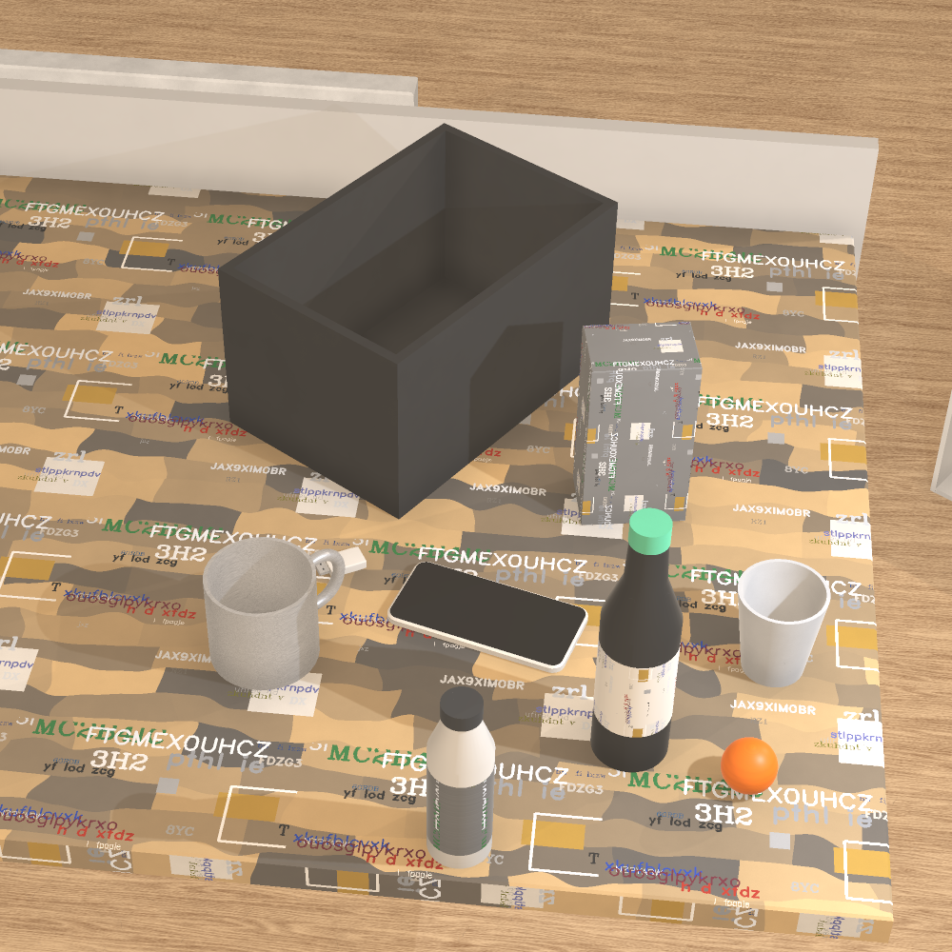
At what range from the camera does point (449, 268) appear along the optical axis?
204.6 centimetres

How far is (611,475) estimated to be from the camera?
1762mm

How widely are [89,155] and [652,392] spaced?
2.452ft

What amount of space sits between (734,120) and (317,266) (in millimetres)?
2142

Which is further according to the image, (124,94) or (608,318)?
(124,94)

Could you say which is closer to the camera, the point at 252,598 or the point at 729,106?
the point at 252,598

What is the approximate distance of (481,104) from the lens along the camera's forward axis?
3902 millimetres

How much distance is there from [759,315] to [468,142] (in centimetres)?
33.0

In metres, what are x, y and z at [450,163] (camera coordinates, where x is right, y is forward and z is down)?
(-0.024, 1.965, -0.292)

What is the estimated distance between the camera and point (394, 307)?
2.011 m

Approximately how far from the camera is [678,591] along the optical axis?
5.712ft

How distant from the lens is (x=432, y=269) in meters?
2.035

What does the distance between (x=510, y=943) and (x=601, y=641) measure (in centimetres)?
107.0

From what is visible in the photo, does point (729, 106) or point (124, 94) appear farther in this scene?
point (729, 106)

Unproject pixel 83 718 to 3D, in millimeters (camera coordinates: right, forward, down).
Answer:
(-304, 1626, 187)

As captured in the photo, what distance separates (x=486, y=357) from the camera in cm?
179.8

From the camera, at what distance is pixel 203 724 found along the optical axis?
63.91 inches
